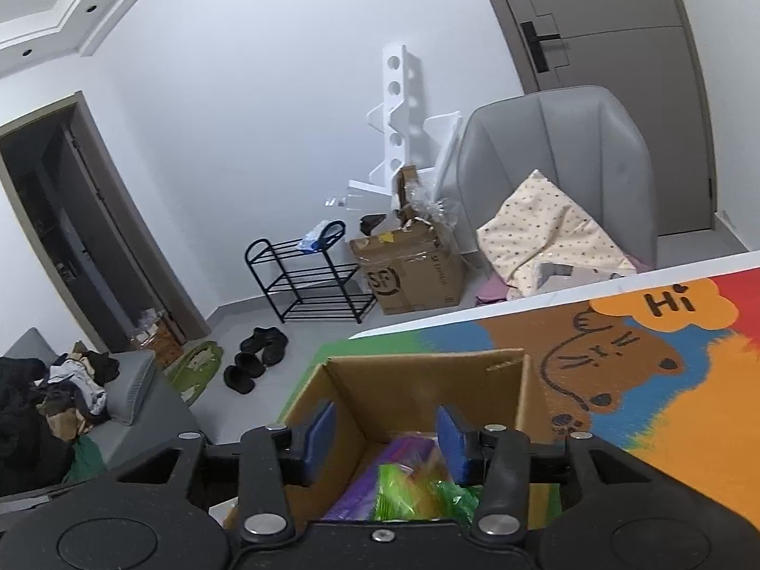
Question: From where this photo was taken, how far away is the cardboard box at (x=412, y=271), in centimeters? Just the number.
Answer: 177.7

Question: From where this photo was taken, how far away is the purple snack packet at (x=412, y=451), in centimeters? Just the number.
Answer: 27.6

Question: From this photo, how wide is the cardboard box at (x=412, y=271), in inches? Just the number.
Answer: 17.5

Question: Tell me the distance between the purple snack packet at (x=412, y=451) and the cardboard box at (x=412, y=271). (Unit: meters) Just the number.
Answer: 1.532

